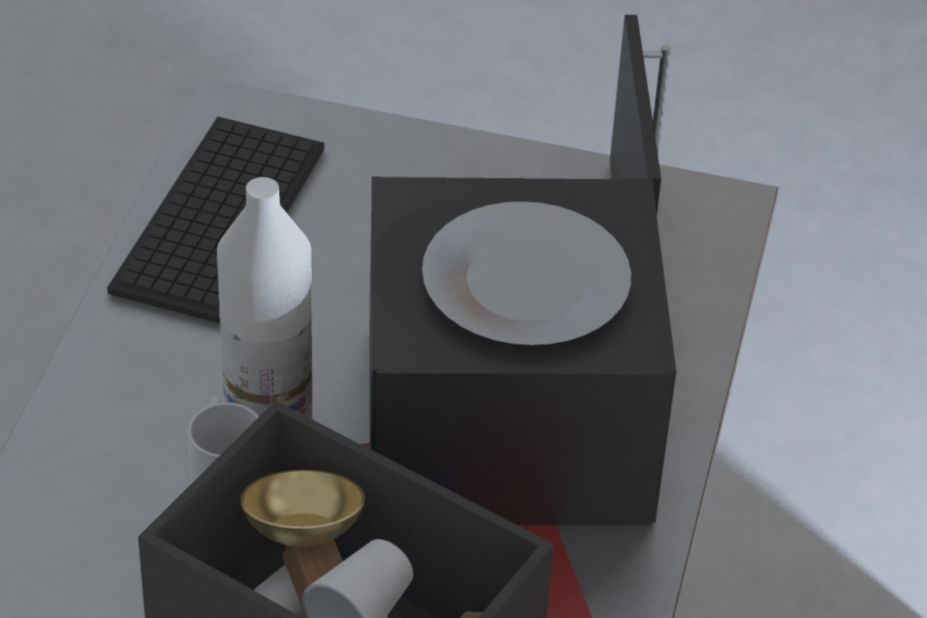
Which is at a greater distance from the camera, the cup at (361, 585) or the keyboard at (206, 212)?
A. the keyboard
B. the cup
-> A. the keyboard
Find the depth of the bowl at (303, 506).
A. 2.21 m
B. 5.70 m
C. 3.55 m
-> A. 2.21 m
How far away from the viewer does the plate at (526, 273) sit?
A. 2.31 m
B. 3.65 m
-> A. 2.31 m
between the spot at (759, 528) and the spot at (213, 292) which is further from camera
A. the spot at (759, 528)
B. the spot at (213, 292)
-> A. the spot at (759, 528)
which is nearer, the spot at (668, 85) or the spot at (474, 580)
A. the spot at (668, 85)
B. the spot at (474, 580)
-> B. the spot at (474, 580)
